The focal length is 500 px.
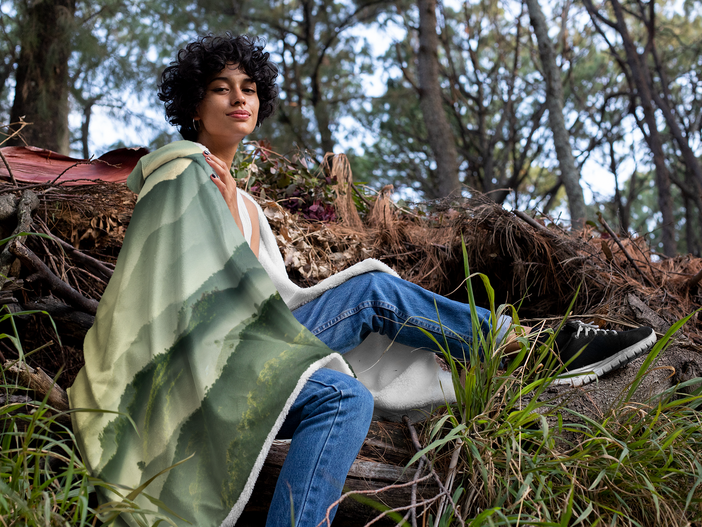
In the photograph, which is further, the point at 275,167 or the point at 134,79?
the point at 134,79

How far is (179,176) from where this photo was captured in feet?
5.45

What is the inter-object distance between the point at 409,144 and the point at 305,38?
2.61 metres

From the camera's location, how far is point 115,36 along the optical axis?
20.5 ft

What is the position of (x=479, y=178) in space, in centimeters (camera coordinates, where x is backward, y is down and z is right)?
(-897, -151, 229)

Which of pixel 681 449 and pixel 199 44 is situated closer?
pixel 681 449

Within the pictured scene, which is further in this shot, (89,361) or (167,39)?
(167,39)

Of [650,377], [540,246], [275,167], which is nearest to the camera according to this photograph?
[650,377]

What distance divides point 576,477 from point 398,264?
5.79 feet

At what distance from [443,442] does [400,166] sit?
8.66 meters

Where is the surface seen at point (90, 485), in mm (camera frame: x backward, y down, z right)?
(-1364, 601, -707)

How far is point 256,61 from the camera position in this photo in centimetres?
214

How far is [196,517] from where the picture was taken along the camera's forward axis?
1.30 metres

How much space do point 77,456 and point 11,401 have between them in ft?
1.04

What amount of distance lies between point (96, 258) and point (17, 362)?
3.66 feet

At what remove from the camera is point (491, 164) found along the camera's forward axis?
8648 mm

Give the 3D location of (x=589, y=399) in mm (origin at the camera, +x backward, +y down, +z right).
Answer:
(-1823, 492, 862)

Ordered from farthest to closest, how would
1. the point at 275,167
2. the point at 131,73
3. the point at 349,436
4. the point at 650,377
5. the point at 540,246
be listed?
the point at 131,73, the point at 275,167, the point at 540,246, the point at 650,377, the point at 349,436

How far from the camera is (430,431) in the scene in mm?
1696

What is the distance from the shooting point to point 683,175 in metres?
8.98

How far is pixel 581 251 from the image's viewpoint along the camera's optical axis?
265cm

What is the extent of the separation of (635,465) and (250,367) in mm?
1120

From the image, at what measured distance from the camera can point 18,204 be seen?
2.17 meters
